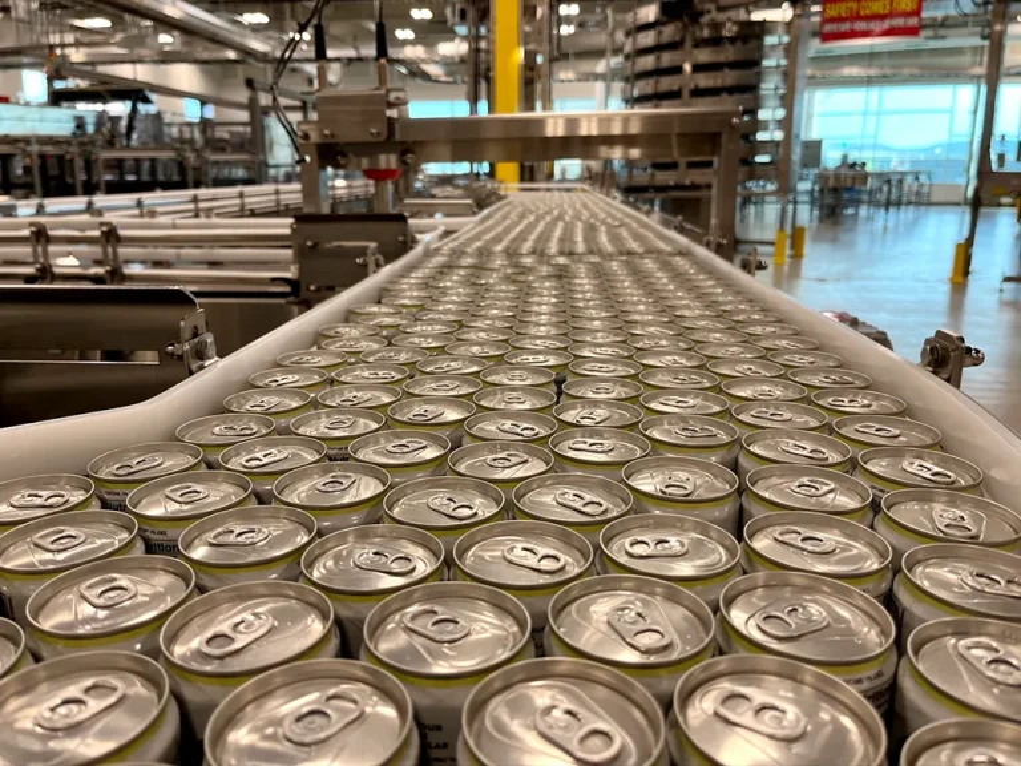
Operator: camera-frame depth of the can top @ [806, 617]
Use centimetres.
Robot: Approximately 33.8 cm.
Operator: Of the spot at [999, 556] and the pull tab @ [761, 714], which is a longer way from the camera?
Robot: It would be the spot at [999, 556].
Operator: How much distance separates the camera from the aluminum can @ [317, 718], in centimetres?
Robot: Its depth is about 29.6 cm.
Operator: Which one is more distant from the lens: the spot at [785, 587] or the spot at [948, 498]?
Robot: I'd go with the spot at [948, 498].
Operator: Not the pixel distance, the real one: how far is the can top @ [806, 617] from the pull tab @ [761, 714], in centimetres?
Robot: Estimated: 4.9 cm.
